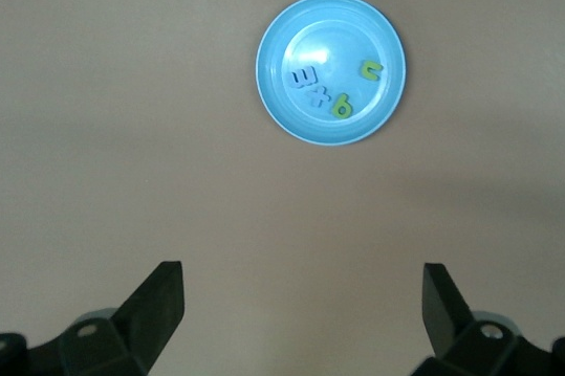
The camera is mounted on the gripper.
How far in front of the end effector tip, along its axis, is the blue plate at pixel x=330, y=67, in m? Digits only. 0.407
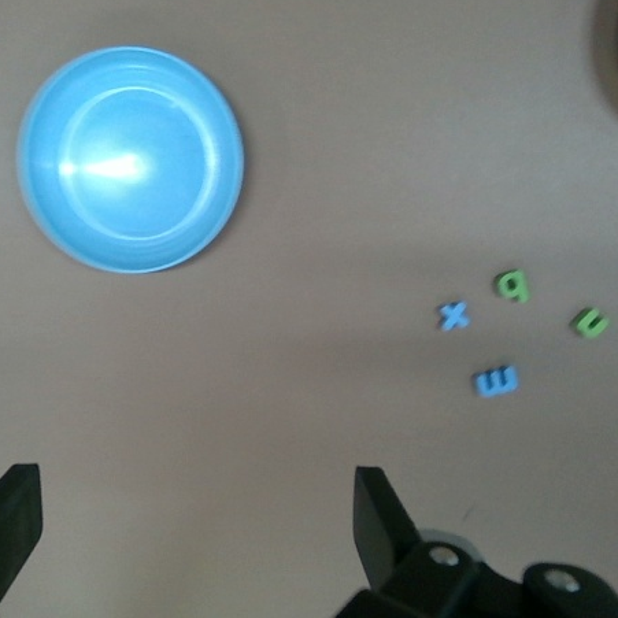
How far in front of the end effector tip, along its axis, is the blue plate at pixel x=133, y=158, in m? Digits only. 0.345
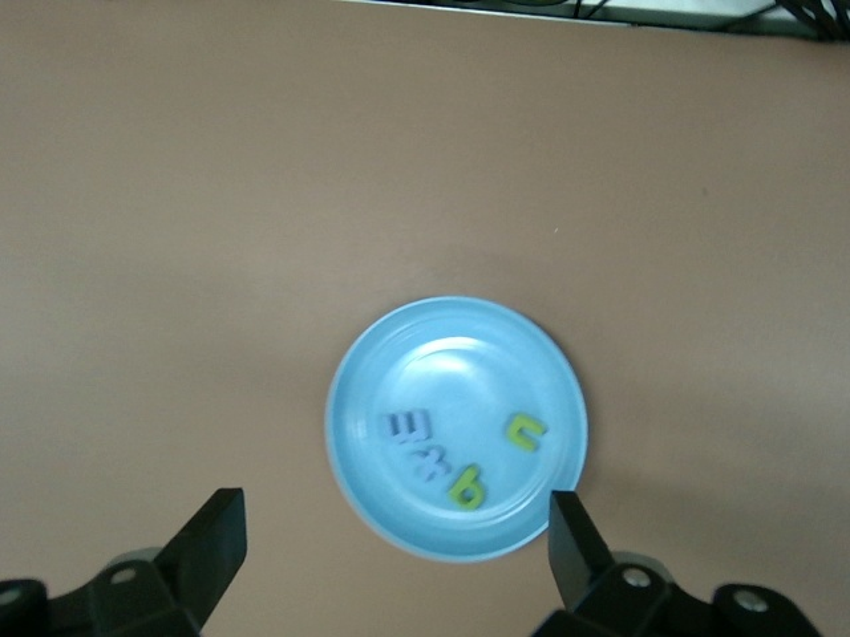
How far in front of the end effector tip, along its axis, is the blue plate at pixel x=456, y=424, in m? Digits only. 0.242
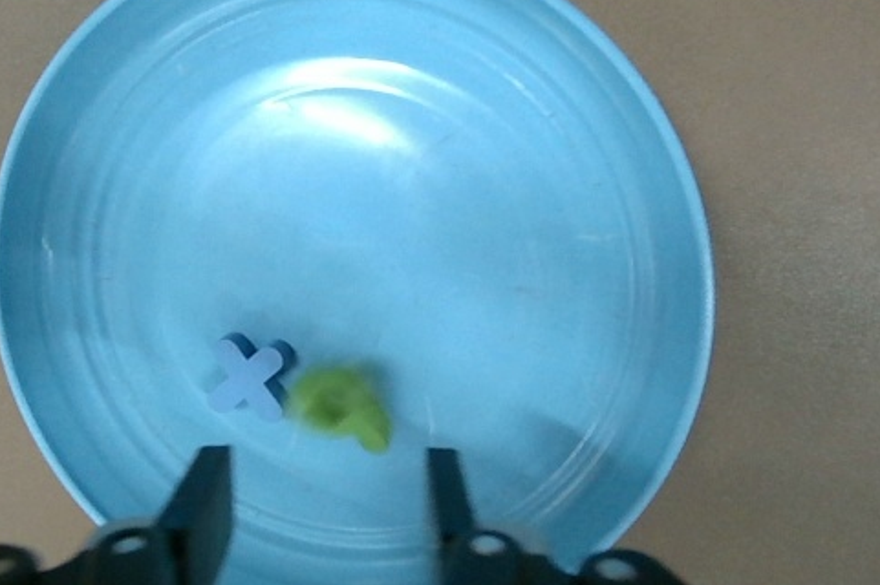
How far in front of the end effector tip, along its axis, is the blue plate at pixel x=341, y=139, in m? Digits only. 0.047
